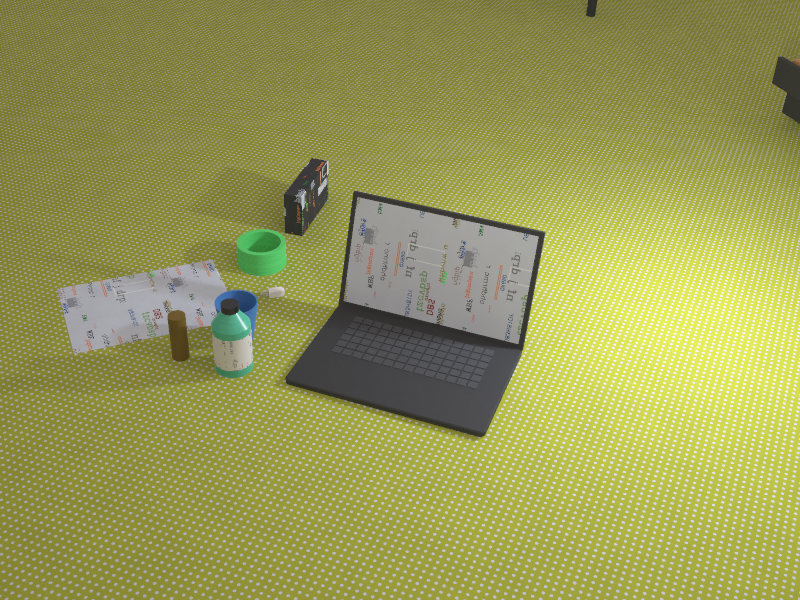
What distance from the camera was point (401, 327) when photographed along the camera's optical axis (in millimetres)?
1886

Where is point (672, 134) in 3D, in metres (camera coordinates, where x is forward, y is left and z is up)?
(2.588, -0.673, 0.409)

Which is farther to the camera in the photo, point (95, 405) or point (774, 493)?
point (95, 405)

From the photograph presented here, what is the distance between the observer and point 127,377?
1.767 metres

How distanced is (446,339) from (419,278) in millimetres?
119

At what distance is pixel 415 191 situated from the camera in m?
2.315

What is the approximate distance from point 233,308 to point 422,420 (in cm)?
35.8

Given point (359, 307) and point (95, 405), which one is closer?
point (95, 405)

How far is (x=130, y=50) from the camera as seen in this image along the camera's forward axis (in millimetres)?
2909

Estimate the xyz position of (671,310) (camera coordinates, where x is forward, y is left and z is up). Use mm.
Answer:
(1976, -512, -20)

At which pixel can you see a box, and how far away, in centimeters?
(306,197), 212.6 centimeters

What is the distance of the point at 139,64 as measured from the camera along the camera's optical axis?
2833mm

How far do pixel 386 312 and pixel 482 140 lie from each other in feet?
2.538

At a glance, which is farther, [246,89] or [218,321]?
[246,89]

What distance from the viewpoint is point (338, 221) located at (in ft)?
7.220

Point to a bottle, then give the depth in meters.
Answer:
(232, 340), 1.728 meters

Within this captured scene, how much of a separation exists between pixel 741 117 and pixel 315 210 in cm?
118.9

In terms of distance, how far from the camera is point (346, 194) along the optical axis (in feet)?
7.528

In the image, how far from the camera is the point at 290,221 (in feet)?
7.006
